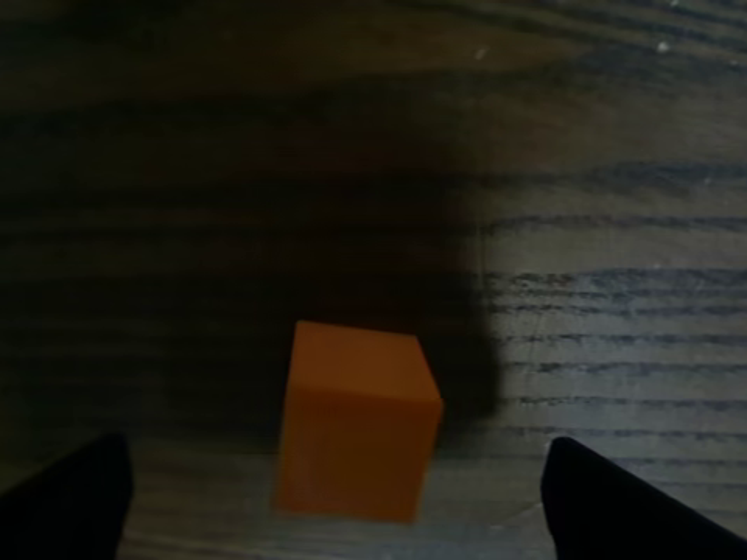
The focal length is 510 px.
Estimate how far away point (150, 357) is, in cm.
10.8
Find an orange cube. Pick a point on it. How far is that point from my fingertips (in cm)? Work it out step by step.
Where the fingertips would meet: pixel (330, 468), depth ~ 9.6 cm
Orange cube: pixel (363, 399), depth ~ 8.2 cm
Ahead = object depth - fingertip depth = 8.2 - 9.6 = -1.4 cm
Right of the fingertips ~ 0.5 cm
Down from the fingertips ~ -1.7 cm
Straight-line distance = sqrt(ahead**2 + right**2 + down**2) = sqrt((-1.4)**2 + 0.5**2 + (-1.7)**2) = 2.3 cm
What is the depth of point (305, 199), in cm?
9.8
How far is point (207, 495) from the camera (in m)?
0.12
